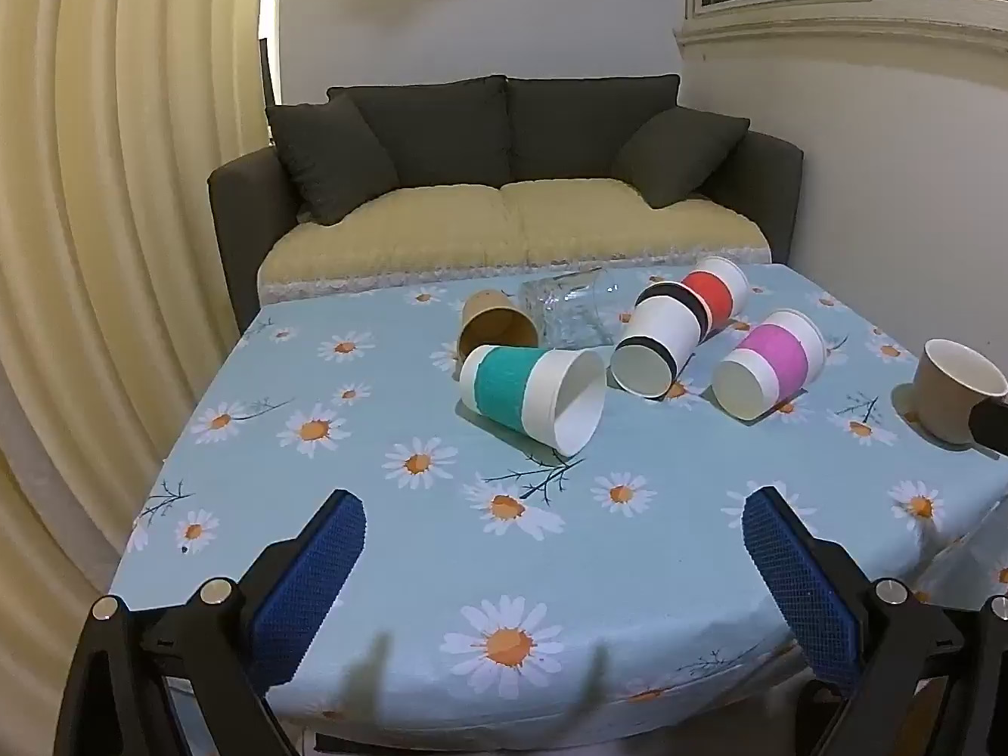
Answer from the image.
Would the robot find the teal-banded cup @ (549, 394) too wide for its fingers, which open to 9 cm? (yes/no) No
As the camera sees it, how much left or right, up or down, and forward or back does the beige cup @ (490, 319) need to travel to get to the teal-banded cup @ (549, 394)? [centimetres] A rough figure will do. Right 5 cm, down 6 cm, back 9 cm
